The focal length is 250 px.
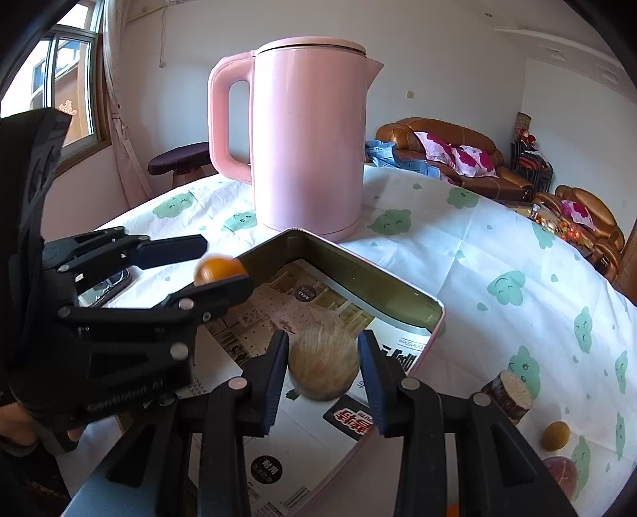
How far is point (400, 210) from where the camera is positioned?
313 mm

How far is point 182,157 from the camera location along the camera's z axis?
1386 millimetres

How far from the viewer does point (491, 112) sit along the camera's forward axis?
2.31m

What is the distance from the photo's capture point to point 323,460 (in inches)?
4.42

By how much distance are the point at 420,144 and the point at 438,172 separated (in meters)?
0.98

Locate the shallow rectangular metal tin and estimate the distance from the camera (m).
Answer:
(358, 271), 0.195 m

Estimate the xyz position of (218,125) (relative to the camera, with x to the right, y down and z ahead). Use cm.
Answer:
(-12.1, -17.5, 23.0)

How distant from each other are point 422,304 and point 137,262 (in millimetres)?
195

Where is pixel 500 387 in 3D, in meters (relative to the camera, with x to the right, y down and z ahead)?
(0.112, 0.071, 0.110)

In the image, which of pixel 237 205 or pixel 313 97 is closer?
pixel 313 97

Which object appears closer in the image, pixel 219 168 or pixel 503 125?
pixel 219 168

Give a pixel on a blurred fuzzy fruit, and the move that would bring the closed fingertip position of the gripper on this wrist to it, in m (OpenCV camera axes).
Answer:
[323, 368], offset (0.000, 0.001, -0.038)

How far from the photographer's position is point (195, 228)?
11.80 inches

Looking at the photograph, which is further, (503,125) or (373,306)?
(503,125)

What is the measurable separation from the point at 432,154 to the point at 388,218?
209.7 cm

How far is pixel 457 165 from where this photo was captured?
195.9 cm

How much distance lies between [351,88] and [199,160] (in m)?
1.72

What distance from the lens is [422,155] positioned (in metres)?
1.91

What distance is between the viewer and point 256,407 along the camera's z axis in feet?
0.22
